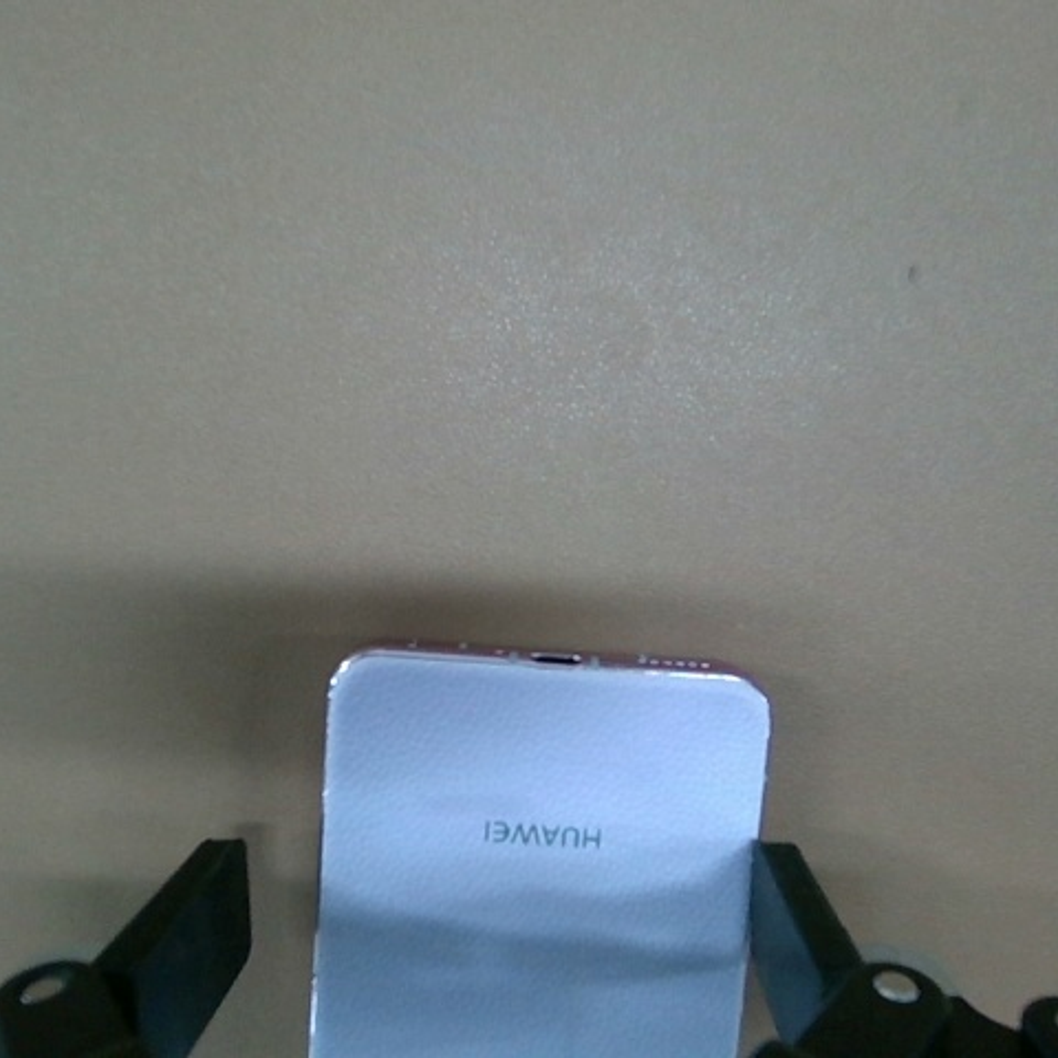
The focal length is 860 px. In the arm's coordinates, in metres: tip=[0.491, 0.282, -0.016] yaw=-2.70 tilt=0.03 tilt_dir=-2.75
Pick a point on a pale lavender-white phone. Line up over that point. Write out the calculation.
Pale lavender-white phone: pixel (549, 772)
Where the gripper would land: (499, 861)
Offset right in the picture ≈ 0.010 m
Offset up in the picture ≈ 0.025 m
Picture right, in the arm's axes = (cos(yaw), sin(yaw)) = (cos(-2.70), sin(-2.70)) = (-0.904, -0.427)
Picture up, in the arm's axes = (-sin(yaw), cos(yaw)) = (0.427, -0.904)
Move = offset right * picture right + offset up * picture up = 0.010 * (-0.904, -0.427) + 0.025 * (0.427, -0.904) = (0.002, -0.027) m
New position = tip + move = (0.491, 0.282) + (0.002, -0.027) = (0.493, 0.255) m
Distance to move = sqrt(0.002^2 + (-0.027)^2) = 0.027 m
Lined up before moving (within 0.02 m)? 0.027 >= 0.02, so no
